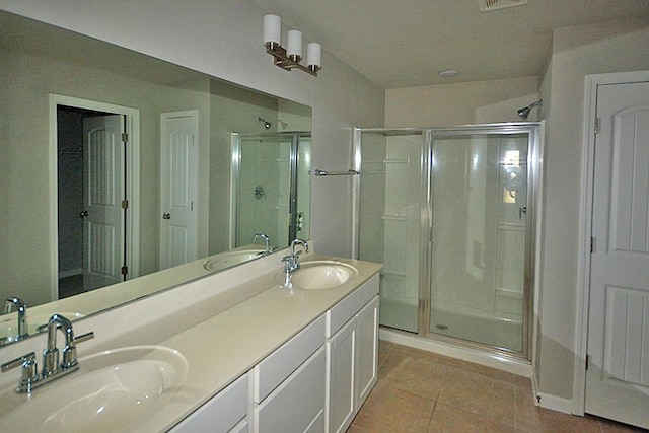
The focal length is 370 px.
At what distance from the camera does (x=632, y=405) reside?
2211mm

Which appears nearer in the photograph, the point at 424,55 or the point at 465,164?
the point at 424,55

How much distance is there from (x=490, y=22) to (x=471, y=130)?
3.06 feet

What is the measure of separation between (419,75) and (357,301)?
2.26 metres

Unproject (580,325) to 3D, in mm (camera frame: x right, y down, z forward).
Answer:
(1580, 669, 2287)

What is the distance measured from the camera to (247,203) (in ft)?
6.93

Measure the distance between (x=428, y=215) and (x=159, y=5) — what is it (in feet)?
8.20

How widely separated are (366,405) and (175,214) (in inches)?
67.4

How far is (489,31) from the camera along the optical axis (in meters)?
2.35

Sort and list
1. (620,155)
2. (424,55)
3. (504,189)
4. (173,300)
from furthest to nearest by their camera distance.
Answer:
(504,189) → (424,55) → (620,155) → (173,300)

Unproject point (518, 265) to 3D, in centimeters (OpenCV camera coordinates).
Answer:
(172, 43, 328)

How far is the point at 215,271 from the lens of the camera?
180 cm

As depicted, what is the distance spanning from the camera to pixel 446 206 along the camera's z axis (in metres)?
3.52

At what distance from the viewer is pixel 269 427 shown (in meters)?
1.34

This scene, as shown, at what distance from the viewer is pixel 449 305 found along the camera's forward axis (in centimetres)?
356

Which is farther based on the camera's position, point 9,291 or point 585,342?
point 585,342

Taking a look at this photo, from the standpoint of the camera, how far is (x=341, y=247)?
3.12 meters

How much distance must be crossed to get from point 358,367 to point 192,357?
125cm

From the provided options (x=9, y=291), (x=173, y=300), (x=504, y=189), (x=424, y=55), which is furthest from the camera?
(x=504, y=189)

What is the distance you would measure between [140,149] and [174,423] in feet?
3.34

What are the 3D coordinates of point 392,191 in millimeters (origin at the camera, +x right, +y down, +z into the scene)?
(695, -257, 3764)

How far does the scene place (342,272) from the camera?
2371 mm
